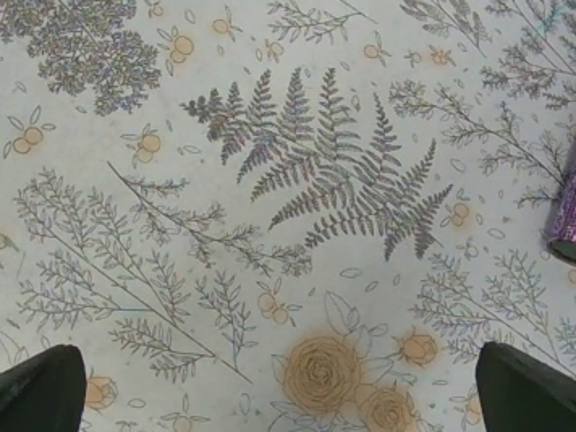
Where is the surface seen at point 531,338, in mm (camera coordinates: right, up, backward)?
(138, -70, -394)

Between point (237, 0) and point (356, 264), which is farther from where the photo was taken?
point (237, 0)

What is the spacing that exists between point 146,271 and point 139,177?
5.1 centimetres

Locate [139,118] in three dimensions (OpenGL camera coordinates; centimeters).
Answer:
(-8.0, 5.2, -38.3)

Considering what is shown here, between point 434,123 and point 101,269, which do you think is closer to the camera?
point 101,269

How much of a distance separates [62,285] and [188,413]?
9.2cm

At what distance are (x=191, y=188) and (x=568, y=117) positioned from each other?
0.233 metres

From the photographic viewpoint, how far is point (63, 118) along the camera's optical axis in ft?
1.231

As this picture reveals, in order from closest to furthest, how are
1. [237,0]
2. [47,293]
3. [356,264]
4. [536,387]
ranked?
[536,387]
[47,293]
[356,264]
[237,0]

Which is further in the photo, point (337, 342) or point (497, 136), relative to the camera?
point (497, 136)

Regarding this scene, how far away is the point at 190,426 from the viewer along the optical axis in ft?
1.143

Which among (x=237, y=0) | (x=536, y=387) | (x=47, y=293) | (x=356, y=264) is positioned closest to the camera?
(x=536, y=387)

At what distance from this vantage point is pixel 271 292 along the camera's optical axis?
373mm

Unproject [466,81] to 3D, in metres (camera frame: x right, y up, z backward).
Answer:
(0.106, 0.079, -0.425)

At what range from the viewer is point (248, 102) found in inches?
15.60

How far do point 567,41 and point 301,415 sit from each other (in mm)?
283

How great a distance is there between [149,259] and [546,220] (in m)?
0.230

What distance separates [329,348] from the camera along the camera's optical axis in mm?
371

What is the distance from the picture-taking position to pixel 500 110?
0.425 m

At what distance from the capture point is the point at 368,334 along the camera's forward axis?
37.7cm

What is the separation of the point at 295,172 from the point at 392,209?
0.192 ft

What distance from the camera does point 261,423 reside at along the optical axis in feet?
1.166

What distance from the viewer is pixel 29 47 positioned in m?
0.381
